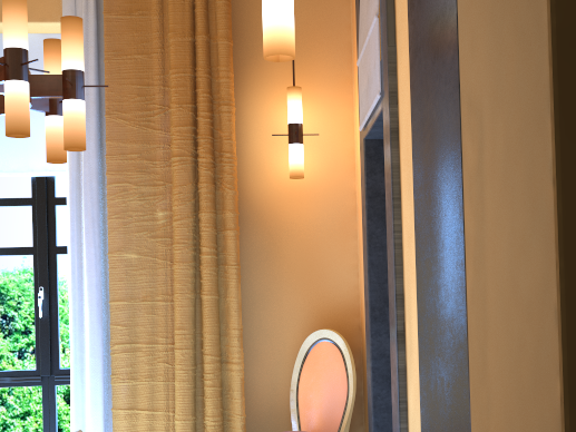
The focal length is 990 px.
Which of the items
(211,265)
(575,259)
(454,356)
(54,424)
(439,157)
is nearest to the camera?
(575,259)

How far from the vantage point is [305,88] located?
6075 millimetres

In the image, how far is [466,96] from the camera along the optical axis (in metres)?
1.71

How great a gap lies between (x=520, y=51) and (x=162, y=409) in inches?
186

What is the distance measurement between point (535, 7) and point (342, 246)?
4.75 meters

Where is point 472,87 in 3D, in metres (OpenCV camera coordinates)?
(0.31, -0.22, 1.66)

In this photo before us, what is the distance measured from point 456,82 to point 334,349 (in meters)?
4.05

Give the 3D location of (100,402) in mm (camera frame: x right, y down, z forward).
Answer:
(-1066, 1070, 5722)

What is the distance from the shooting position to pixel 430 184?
2082 mm

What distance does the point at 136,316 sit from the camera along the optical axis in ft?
19.0

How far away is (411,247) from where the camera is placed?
3.86m

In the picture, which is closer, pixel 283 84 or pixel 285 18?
pixel 285 18

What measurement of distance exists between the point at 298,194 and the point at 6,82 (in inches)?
99.8

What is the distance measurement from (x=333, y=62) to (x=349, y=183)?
739 mm

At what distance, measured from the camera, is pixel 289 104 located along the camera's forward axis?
5.83m

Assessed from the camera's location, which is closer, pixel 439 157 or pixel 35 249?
pixel 439 157

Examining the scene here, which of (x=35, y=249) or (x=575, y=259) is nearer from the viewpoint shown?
(x=575, y=259)

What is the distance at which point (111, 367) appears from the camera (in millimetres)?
5785

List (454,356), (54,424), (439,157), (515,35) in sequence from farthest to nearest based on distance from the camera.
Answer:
(54,424) > (439,157) > (454,356) > (515,35)

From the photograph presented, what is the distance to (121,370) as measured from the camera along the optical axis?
5760 mm

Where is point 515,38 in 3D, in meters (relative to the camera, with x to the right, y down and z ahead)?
(0.32, -0.25, 1.37)

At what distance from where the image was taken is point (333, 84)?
608 cm

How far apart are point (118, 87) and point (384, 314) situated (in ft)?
6.81
